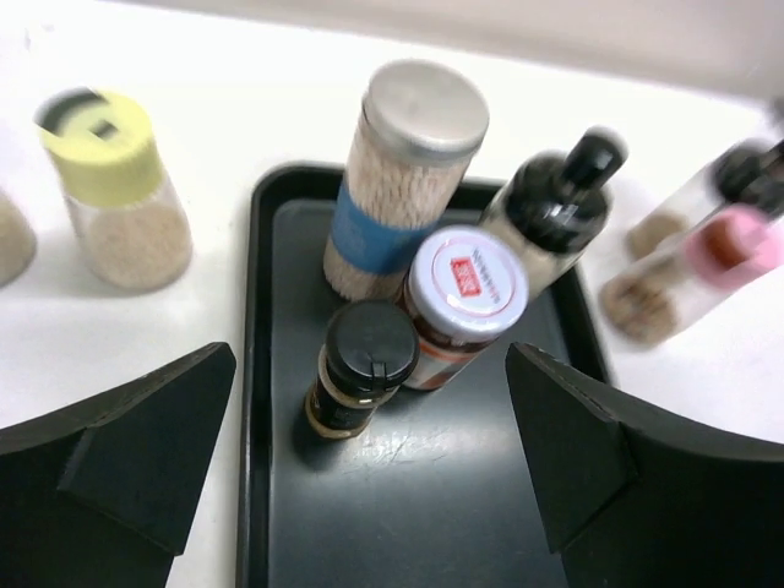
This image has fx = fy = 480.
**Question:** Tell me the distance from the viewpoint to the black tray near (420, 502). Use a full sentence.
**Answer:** From the lens, the black tray near (420, 502) is about 27.8 centimeters away.

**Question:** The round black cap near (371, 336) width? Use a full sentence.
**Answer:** The estimated width of the round black cap near (371, 336) is 3.9 centimeters.

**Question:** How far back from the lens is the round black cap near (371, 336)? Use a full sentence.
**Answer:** The round black cap near (371, 336) has a depth from the camera of 20.1 centimeters.

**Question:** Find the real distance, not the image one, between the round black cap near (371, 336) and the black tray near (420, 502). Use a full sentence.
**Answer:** From the round black cap near (371, 336) to the black tray near (420, 502) it is 13.1 centimeters.

